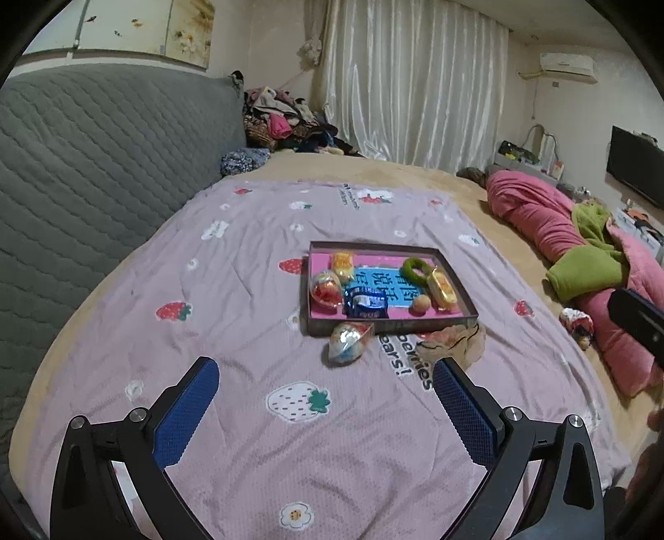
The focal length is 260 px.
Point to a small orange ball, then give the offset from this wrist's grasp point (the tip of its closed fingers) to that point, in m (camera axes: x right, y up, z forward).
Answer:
(420, 304), offset (0.162, 0.000, 0.300)

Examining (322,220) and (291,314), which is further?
(322,220)

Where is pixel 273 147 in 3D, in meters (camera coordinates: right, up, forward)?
(-0.385, 0.958, 1.579)

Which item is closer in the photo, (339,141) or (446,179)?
(446,179)

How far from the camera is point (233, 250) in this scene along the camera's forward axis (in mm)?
547

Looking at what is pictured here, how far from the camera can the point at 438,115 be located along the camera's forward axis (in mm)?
2193

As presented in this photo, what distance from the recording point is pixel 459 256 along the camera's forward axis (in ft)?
1.993

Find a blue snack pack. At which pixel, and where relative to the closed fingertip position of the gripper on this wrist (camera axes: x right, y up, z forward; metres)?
[365, 302], offset (0.061, 0.005, 0.288)

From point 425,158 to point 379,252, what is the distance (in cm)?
254.2

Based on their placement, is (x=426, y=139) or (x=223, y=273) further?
(x=426, y=139)

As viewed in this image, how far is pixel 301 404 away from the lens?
11.34 inches

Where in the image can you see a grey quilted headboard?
[83,175]

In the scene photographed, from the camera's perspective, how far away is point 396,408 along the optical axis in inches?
11.41

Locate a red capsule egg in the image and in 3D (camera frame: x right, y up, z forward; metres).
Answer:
[325,289], at (-0.005, -0.007, 0.416)

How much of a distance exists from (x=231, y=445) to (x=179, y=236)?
1.718ft

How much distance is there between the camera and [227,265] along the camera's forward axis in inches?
19.72

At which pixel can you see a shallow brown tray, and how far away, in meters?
(455, 281), 0.497 meters

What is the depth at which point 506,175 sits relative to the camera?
2.787ft

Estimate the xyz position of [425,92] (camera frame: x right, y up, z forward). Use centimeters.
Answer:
(104.1, 204.7, 202.6)

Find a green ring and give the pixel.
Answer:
(415, 269)

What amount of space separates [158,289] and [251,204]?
1.389 feet

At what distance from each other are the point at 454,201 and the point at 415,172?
1.680 feet

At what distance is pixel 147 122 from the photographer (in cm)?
53.5
